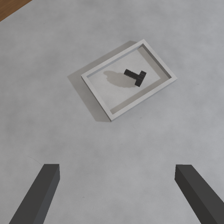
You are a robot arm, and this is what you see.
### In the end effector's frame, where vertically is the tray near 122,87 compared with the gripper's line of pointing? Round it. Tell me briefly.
Should be 4 centimetres up.

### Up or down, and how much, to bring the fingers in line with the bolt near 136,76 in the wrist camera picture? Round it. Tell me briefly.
Looks like 6 centimetres up.

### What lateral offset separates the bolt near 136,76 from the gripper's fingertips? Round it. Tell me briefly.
Roughly 4 centimetres to the right for the bolt near 136,76.

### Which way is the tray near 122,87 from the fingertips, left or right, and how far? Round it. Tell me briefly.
Maybe 2 centimetres to the right.

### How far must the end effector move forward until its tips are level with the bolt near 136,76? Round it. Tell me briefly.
About 16 centimetres, forward only.

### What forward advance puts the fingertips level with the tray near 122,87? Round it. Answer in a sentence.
It's 17 centimetres.

